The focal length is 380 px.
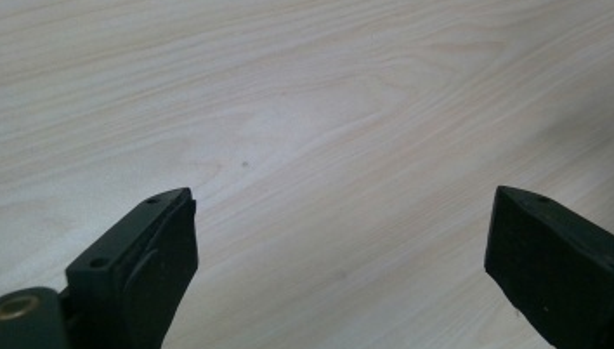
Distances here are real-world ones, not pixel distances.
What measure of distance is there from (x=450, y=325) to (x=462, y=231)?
5.9 cm

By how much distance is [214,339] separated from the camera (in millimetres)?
191

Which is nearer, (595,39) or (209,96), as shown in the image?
(209,96)

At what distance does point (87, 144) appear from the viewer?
196mm

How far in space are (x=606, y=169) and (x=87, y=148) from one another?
14.24 inches

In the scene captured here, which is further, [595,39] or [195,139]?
[595,39]

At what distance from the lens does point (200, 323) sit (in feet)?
0.625

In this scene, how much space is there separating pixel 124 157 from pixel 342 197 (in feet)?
0.407

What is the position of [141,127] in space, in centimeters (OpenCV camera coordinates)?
(-9.0, -2.6, 20.5)

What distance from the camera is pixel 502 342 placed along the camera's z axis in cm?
23.6

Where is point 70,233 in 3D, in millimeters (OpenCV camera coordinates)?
(-117, 29, 184)

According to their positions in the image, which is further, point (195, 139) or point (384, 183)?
point (384, 183)

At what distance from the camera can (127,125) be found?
20.4cm

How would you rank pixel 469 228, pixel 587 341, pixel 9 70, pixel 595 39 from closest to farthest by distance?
pixel 587 341 < pixel 9 70 < pixel 469 228 < pixel 595 39

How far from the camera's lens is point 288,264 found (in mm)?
210

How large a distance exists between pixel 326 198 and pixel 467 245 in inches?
3.94

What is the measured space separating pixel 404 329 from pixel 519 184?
0.134 m

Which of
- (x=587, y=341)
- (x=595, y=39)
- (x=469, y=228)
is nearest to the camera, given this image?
(x=587, y=341)

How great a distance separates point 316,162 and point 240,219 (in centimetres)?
5.7

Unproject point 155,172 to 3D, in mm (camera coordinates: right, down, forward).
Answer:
(-82, -1, 202)

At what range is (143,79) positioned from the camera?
0.212 meters

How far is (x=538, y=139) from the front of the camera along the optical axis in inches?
11.06

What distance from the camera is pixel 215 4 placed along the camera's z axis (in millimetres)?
234
